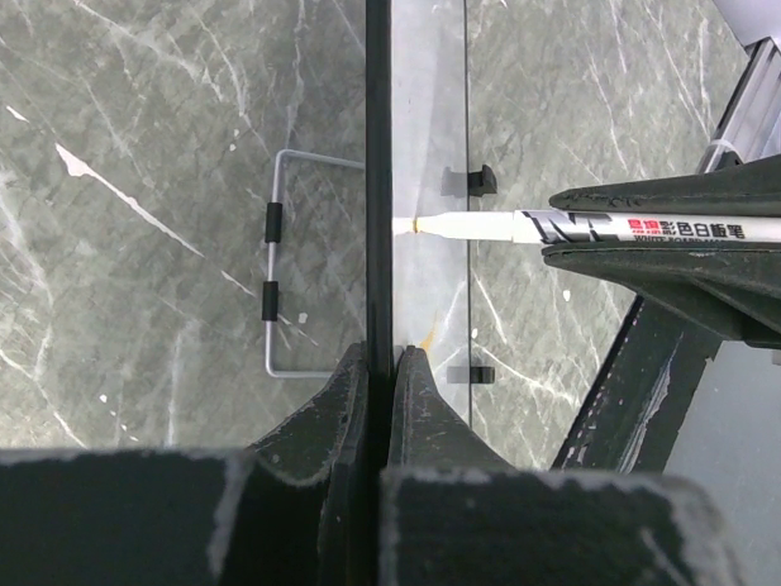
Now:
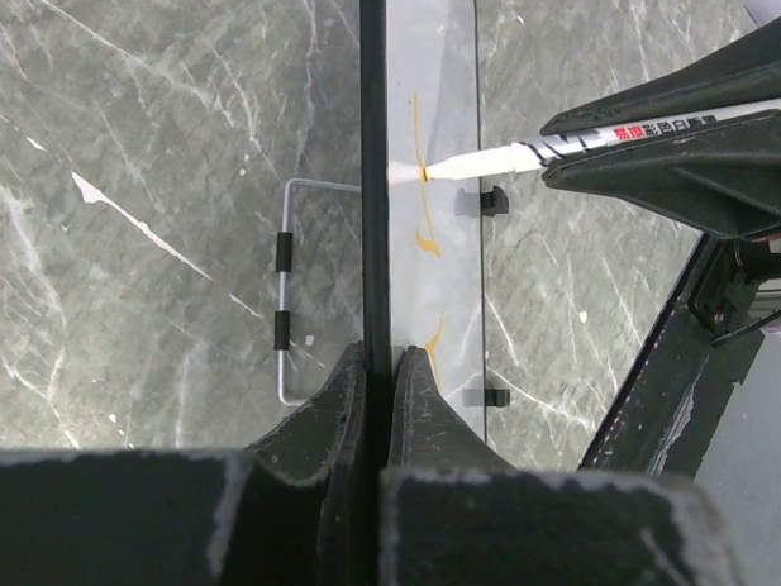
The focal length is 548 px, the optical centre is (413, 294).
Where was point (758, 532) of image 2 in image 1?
[730, 501]
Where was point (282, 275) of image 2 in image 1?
[271, 246]
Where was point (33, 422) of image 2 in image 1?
[20, 403]
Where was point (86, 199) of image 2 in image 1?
[71, 172]
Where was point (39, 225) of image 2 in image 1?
[22, 199]
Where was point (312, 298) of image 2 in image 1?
[304, 275]
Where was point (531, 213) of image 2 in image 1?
[516, 193]
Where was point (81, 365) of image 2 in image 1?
[70, 344]
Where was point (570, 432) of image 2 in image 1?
[555, 407]
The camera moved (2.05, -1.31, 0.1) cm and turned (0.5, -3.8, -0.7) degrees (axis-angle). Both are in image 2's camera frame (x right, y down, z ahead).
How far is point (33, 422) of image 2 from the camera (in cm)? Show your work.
Match in image 1: (20, 403)
Lens distortion: small
Without the rotation = (20, 403) rotated by (-0.5, 3.8, 0.7) degrees = (71, 399)
Parallax in x = 71 - 33 = 38 px
Pixels from centre = 71 - 413 = -342 px
Depth = (focal length × move right - pixels from centre × move ahead) / parallax = (548 × 2.05 - (-342) × 0.1) / 38 = (1123.4 - (-34.2)) / 38 = 1157.6 / 38 = 30.5 cm
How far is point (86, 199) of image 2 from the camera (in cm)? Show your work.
Match in image 1: (71, 172)
Lens distortion: small
Without the rotation = (71, 172) rotated by (-0.5, 3.8, 0.7) degrees = (122, 178)
Parallax in x = 122 - 86 = 36 px
Pixels from centre = 122 - 413 = -291 px
Depth = (focal length × move right - pixels from centre × move ahead) / parallax = (548 × 2.05 - (-291) × 0.1) / 36 = (1123.4 - (-29.1)) / 36 = 1152.5 / 36 = 32.0 cm
